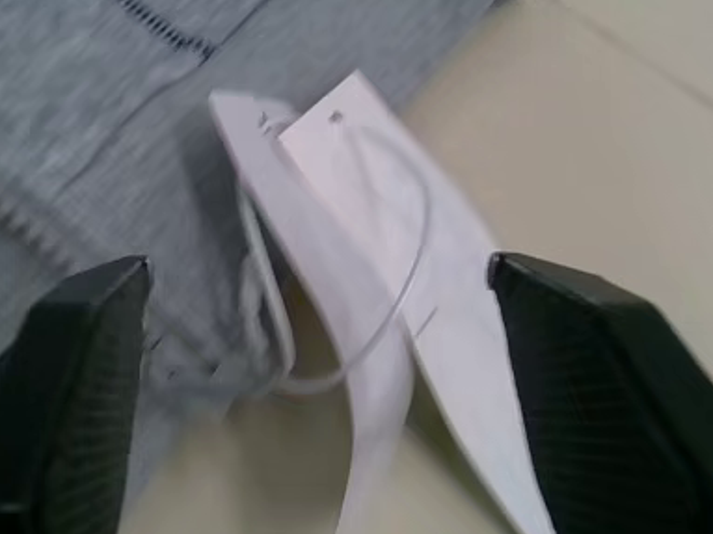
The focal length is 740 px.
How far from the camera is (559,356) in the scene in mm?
85

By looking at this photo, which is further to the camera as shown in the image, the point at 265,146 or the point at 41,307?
the point at 265,146

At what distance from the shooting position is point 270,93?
174 mm

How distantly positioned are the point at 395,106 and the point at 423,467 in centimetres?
9.3

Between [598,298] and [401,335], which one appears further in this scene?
[401,335]

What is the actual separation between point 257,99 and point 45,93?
0.05 meters

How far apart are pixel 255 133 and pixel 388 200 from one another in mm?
35

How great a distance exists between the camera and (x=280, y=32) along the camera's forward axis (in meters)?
0.18

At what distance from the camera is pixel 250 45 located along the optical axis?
176mm

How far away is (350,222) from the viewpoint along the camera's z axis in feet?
0.53

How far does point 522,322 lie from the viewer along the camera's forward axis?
97mm

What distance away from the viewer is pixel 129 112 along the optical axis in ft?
0.50

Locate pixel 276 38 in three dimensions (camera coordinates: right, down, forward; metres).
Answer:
(-0.020, -0.057, 0.180)

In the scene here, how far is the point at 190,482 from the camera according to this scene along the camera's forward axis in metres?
0.15

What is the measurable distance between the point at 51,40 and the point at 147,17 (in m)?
0.02

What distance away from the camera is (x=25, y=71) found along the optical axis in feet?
0.48

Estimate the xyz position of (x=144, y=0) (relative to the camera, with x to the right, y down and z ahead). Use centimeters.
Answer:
(-5.0, -6.3, 16.6)

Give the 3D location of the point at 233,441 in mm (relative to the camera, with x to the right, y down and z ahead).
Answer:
(-26, 37, 157)

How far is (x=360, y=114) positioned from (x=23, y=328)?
0.388 feet

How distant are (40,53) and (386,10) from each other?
93 mm
